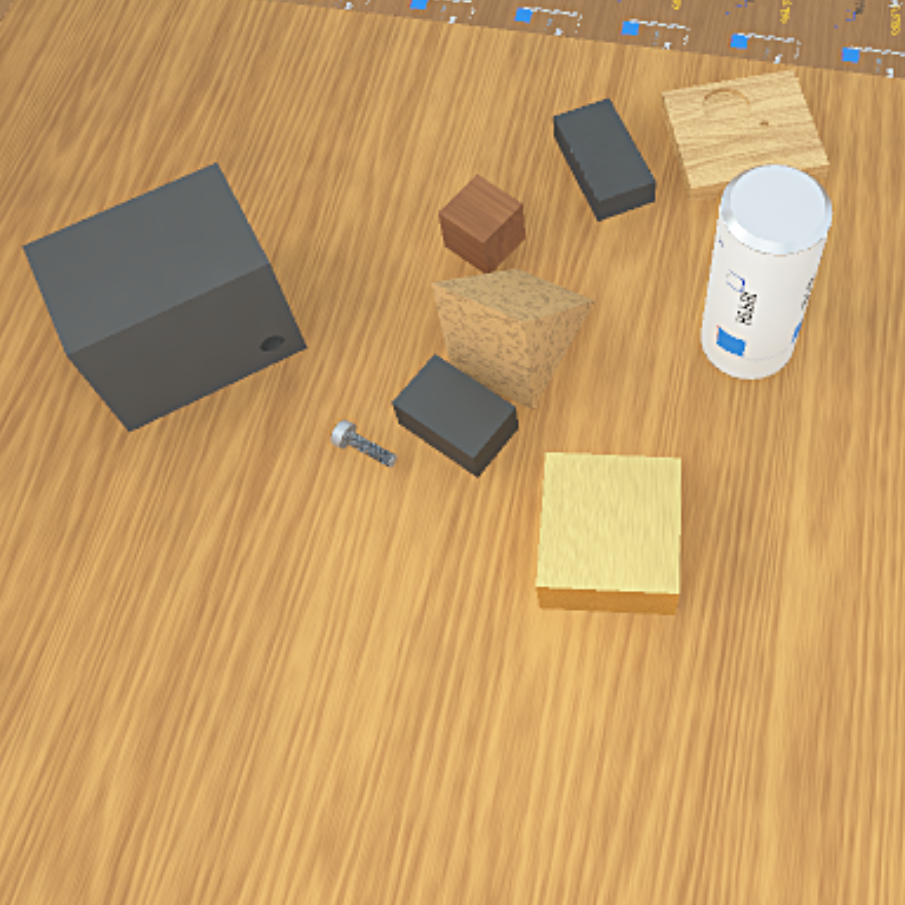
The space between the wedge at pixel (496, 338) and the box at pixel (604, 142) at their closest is 5.1 centimetres.
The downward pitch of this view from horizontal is 65°.
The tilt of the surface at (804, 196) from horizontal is 1°.
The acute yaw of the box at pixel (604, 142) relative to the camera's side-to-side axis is 70°.
